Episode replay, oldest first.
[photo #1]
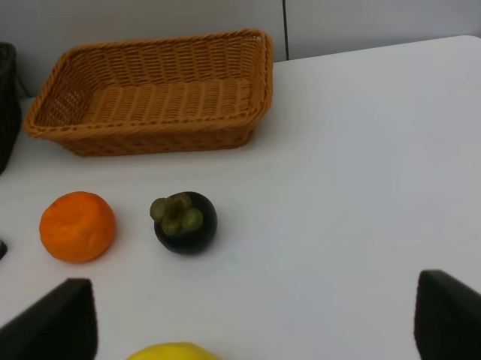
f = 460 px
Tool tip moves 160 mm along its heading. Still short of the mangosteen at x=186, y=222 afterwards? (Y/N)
Y
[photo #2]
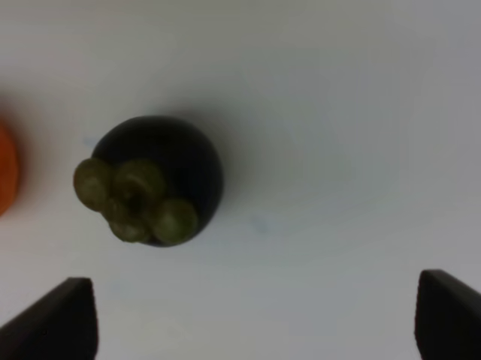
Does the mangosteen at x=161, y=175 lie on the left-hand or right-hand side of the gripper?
left
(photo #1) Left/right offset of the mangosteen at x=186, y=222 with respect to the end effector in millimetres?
left by 46
